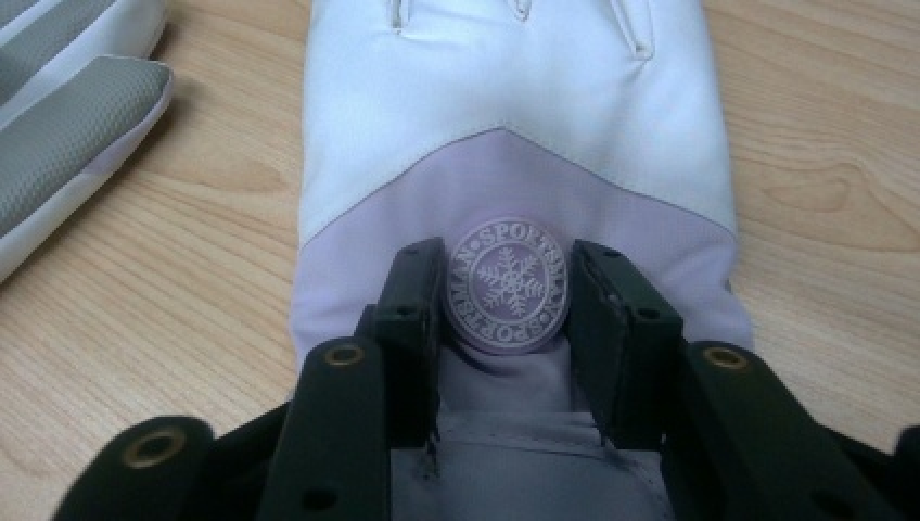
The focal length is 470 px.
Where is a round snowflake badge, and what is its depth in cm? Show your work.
Location: (510, 285)
Edge pixels: (507, 220), (507, 352)
Size in the image = 352 - 220 = 132 px
True size: about 2.4 cm
Distance = focal length * true size / size in the image = 470 * 2.4 / 132 = 8.5 cm
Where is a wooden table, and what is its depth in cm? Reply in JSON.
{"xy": [185, 270], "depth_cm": 13.6}
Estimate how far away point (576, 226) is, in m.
0.09
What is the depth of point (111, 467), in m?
0.05
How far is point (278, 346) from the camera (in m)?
0.12
